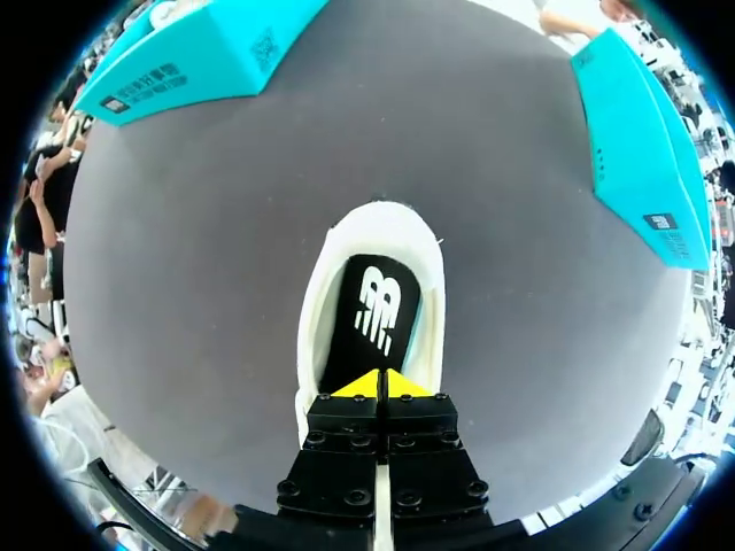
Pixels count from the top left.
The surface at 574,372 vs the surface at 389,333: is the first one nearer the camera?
No
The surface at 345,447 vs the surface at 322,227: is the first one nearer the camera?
Yes
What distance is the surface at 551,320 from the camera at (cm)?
Approx. 21.8 centimetres
